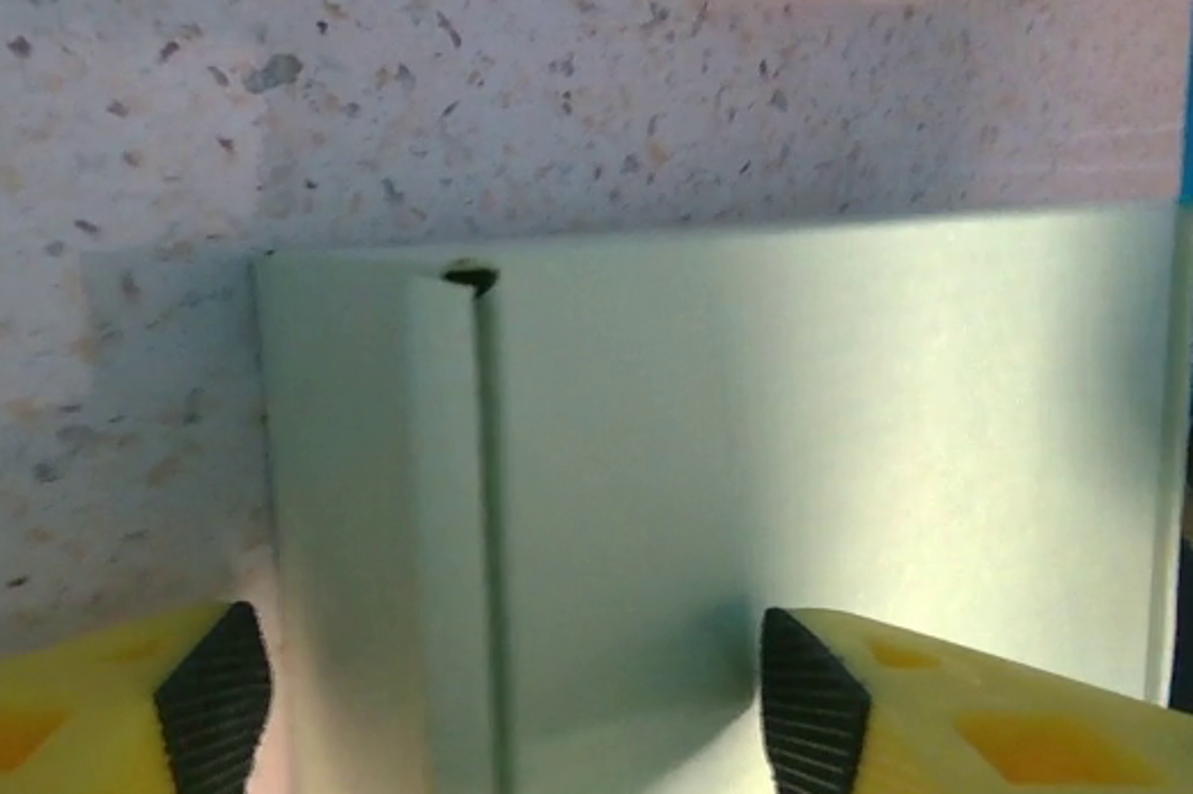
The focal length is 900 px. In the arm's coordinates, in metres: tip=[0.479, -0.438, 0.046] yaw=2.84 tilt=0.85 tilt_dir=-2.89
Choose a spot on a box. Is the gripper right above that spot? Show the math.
Box: pixel (563, 455)
Going straight down, the gripper lands at: (512, 650)
Error right in the image: about -0.006 m, after correcting for the viewing angle (in raw pixels, the point is right of the landing spot)
Error up in the image: about 0.024 m
Image right, in the arm's axes = (cos(yaw), sin(yaw)) = (cos(2.84), sin(2.84)) = (-0.955, 0.297)
Image up, in the arm's axes = (-sin(yaw), cos(yaw)) = (-0.297, -0.955)
Move = error right * image right + error up * image up = -0.006 * (-0.955, 0.297) + 0.024 * (-0.297, -0.955) = (-0.001, -0.025) m
Target = tip + move = (0.479, -0.438) + (-0.001, -0.025) = (0.478, -0.463) m
Distance to move = sqrt((-0.001)^2 + (-0.025)^2) = 0.025 m
Lined up (within 0.02 m)? 0.025 >= 0.02, so no
